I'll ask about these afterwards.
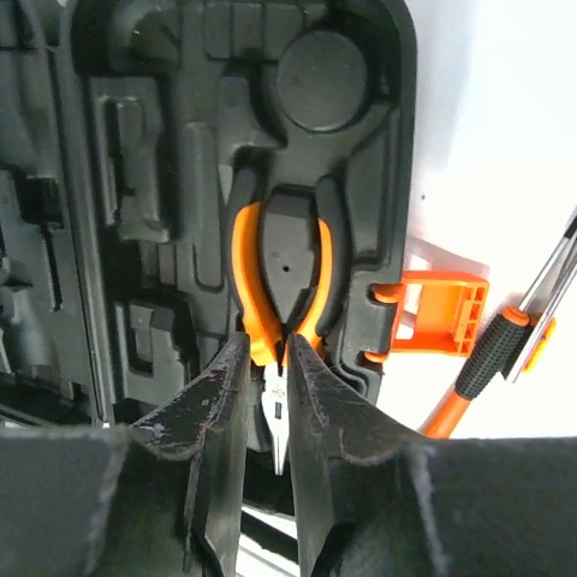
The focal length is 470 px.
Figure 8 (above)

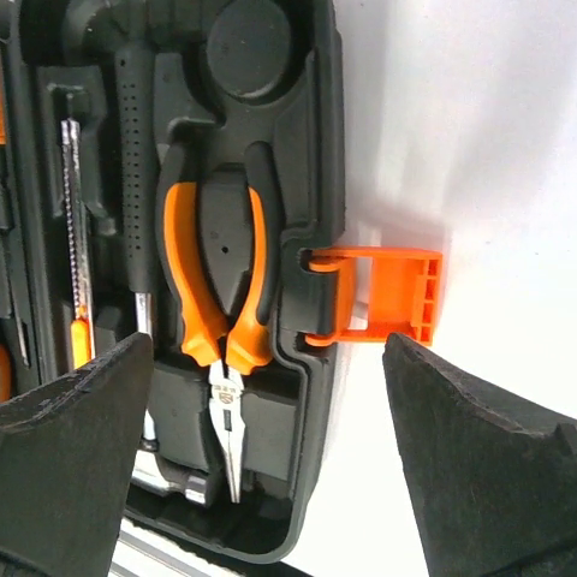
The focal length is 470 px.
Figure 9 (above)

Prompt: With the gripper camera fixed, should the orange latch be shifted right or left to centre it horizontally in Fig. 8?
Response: left

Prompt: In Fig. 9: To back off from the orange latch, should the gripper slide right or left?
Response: left

